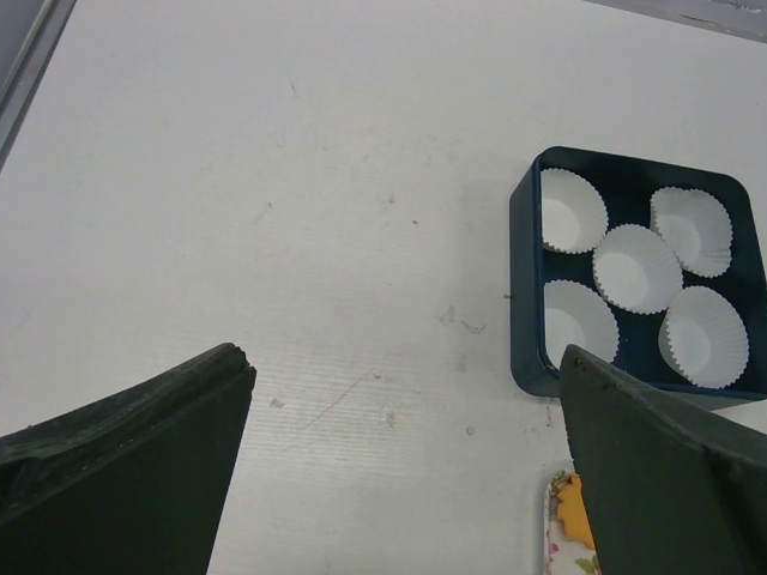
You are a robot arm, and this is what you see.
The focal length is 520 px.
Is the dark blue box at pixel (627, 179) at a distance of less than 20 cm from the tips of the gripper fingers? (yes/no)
no
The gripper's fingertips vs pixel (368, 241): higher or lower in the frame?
lower
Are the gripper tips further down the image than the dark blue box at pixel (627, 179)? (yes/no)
yes
